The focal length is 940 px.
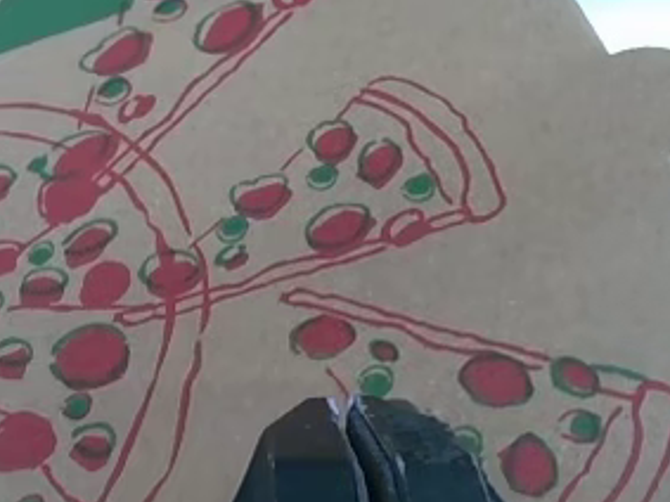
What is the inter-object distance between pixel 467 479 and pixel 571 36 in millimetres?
89

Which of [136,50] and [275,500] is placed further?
[136,50]

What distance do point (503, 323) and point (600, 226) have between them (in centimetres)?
1.9

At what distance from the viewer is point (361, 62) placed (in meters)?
0.147

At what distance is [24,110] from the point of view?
0.518 feet

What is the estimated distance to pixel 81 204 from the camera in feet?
0.465

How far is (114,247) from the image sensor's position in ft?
0.441

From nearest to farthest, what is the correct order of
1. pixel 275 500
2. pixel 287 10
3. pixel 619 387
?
pixel 275 500 → pixel 619 387 → pixel 287 10

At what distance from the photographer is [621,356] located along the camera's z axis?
109mm

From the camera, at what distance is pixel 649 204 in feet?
0.398

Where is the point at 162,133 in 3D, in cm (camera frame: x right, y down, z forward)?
(-2.7, -1.8, 14.7)

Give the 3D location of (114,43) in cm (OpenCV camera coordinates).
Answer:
(-3.8, -3.6, 16.3)

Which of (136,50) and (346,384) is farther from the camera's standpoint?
(136,50)

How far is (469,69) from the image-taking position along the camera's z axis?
0.142m

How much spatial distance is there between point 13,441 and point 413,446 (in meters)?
0.061

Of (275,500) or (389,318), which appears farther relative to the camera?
(389,318)

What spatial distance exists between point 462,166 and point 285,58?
3.8 cm

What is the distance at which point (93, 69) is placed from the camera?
0.525 feet

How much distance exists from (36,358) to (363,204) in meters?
0.049

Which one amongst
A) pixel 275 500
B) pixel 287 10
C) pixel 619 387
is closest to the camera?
pixel 275 500

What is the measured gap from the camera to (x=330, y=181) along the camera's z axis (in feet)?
0.439

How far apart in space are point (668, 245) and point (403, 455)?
0.056 meters

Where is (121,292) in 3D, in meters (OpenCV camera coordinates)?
(-0.030, 0.006, 0.129)
